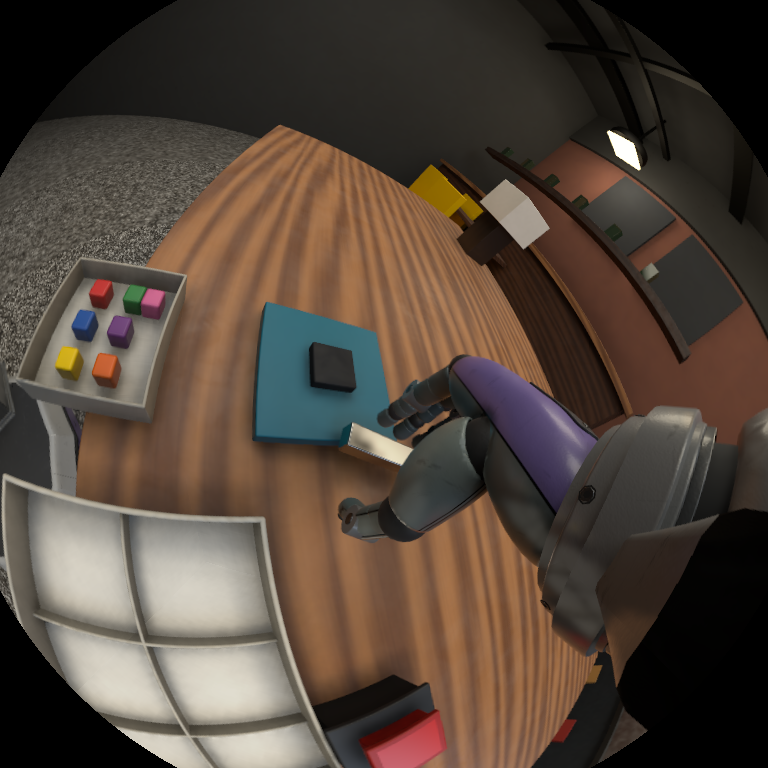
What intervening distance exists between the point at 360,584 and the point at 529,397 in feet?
0.698

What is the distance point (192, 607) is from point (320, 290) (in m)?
0.358

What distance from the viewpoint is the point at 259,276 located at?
270 millimetres

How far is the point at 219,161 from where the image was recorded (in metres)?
1.470

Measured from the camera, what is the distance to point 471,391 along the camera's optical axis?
96 millimetres

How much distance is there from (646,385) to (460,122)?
13.784 ft

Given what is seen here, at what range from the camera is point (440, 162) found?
2.989 m

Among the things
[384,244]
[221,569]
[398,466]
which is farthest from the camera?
[384,244]

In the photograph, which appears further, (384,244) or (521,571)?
(384,244)

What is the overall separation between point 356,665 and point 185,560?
0.169 metres

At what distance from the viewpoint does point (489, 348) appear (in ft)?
1.930

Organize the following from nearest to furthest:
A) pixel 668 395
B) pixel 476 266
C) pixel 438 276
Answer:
pixel 438 276, pixel 476 266, pixel 668 395

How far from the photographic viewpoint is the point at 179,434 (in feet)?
0.508

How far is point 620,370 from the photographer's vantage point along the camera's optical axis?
2.076m

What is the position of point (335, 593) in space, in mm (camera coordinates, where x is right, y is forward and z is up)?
(-40, 166, -173)

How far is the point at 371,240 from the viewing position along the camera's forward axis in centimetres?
48.7

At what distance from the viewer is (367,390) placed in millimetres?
269

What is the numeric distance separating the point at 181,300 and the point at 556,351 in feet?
6.396

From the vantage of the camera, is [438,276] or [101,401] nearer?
[101,401]

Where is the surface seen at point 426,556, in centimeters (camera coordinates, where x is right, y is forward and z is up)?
(4.5, 23.4, -18.2)

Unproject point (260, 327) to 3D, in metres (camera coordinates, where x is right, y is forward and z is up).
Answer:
(-0.121, 0.234, 0.055)

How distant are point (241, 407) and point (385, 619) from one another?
0.233 meters

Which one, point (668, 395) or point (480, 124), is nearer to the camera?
point (668, 395)
